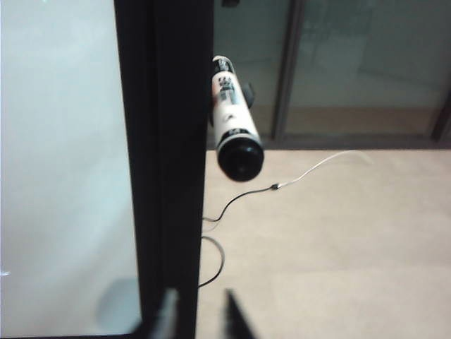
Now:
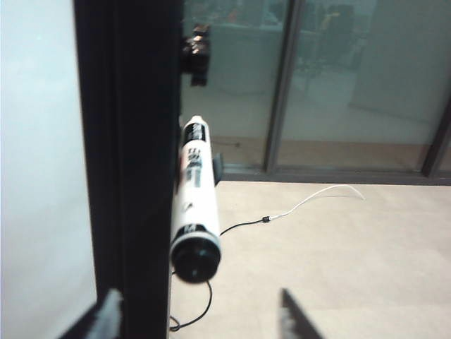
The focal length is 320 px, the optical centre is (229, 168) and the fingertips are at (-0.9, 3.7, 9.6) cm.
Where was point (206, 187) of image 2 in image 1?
[242, 104]
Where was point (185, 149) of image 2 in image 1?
[215, 78]
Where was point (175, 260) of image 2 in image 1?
[223, 159]
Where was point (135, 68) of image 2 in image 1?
out of view
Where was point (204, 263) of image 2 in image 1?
[249, 161]
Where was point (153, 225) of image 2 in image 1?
[191, 147]
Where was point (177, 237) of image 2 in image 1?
[222, 140]
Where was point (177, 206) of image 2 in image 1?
[217, 119]
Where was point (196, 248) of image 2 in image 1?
[243, 146]
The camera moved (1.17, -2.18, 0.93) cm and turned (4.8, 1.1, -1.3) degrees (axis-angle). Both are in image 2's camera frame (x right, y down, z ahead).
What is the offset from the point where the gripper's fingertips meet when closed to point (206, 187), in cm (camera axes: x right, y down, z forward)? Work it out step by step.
In image 1: (242, 104)
Lens distortion: small
With the camera's turn undone = (242, 104) rotated by (-4.8, -1.1, 1.3) degrees = (237, 132)
Shift in y = 132 - 187 = -55 px
Pixels from centre = 132 - 168 = -36 px
Depth = (focal length * move down - pixels from centre * move ahead) / shift = (320 * (-2.18) - (-36) * 0.93) / (-55) = (-697.6 - (-33.48)) / (-55) = -664.12 / (-55) = 12.1 cm
Right of the camera = (x - centre x) * depth / focal length = (206 - 229) * 12.1 / 320 = -0.9 cm
Down from the camera = (y - centre y) * depth / focal length = (187 - 168) * 12.1 / 320 = 0.7 cm
Offset = (right, down, depth) - fingertips = (-0.9, 0.7, 12.1) - (-0.9, 3.7, 9.6) = (0.0, -3.0, 2.5) cm
Is that point where the fingertips would close? no
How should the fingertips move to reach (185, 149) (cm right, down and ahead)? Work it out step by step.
In image 1: (215, 78)
Lens distortion: small
With the camera's turn undone = (215, 78) rotated by (-4.8, -1.1, 1.3) degrees = (211, 106)
Shift in y = 106 - 149 = -43 px
Pixels from centre = 106 - 168 = -62 px
Depth = (focal length * move down - pixels from centre * move ahead) / shift = (320 * (-2.18) - (-62) * 0.93) / (-43) = (-697.6 - (-57.66)) / (-43) = -639.94 / (-43) = 14.9 cm
Right of the camera = (x - centre x) * depth / focal length = (185 - 229) * 14.9 / 320 = -2.0 cm
Down from the camera = (y - centre y) * depth / focal length = (149 - 168) * 14.9 / 320 = -0.9 cm
Offset = (right, down, depth) - fingertips = (-2.0, -0.9, 14.9) - (-0.9, 3.7, 9.6) = (-1.1, -4.6, 5.3) cm
Is that point where the fingertips would close? no
